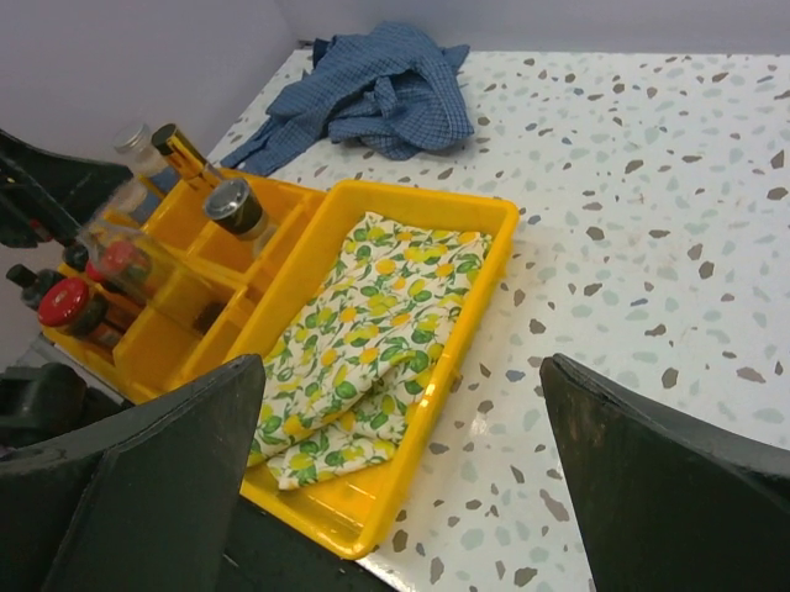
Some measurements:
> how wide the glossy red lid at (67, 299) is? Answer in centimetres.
6.7 cm
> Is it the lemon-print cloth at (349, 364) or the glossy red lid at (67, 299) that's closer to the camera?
the lemon-print cloth
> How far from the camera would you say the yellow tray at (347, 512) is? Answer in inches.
18.1 in
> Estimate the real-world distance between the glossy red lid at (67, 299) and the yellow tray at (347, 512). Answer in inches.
16.3 in
